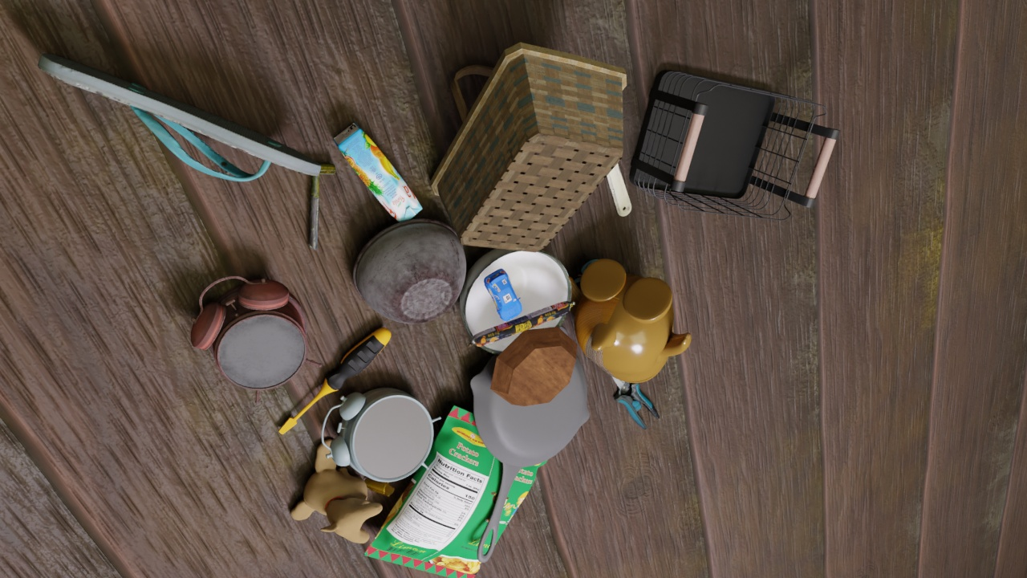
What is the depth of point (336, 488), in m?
0.948
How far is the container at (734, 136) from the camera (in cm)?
99.4
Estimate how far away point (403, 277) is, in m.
0.872
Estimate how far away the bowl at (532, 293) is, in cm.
98.5
